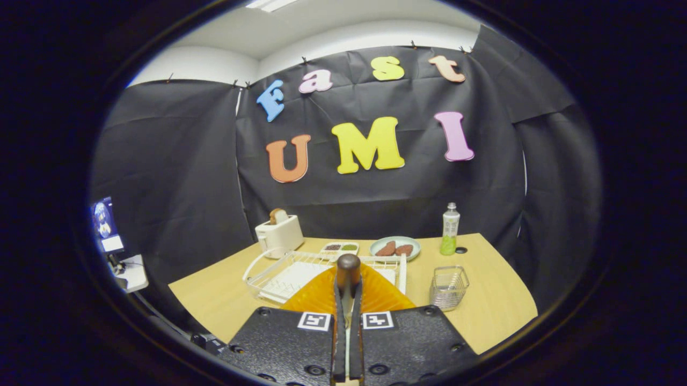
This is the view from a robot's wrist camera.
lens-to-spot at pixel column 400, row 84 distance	76cm.
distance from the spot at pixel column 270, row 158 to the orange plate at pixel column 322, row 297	111cm.
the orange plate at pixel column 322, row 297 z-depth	9cm.
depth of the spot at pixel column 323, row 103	88cm.
